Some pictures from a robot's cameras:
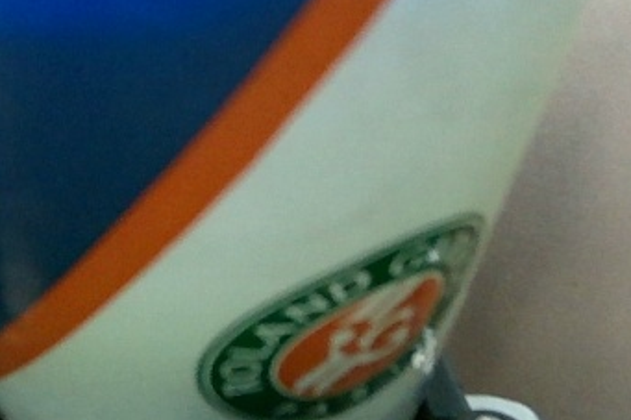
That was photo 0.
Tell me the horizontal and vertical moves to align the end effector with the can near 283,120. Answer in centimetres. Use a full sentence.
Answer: Pointing the fingers straight at the can near 283,120 calls for a shift of 1.2 cm to the right and 7.0 cm up.
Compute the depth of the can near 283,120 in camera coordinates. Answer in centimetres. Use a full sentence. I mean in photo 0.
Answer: The can near 283,120 has a depth from the camera of 6.1 cm.
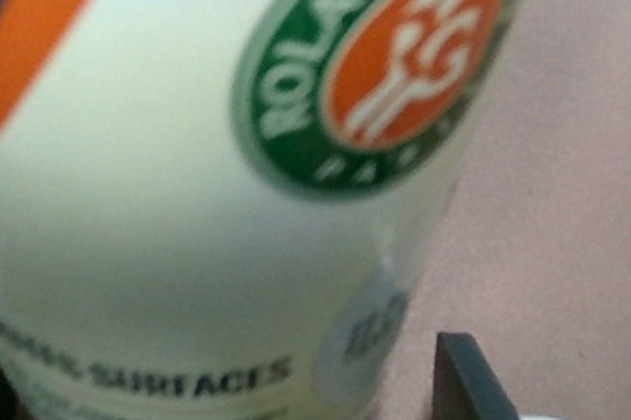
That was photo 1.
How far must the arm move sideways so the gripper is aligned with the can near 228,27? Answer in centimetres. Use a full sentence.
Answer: With respect to the gripper tips, the lateral displacement of the can near 228,27 is 0.7 cm to the right.
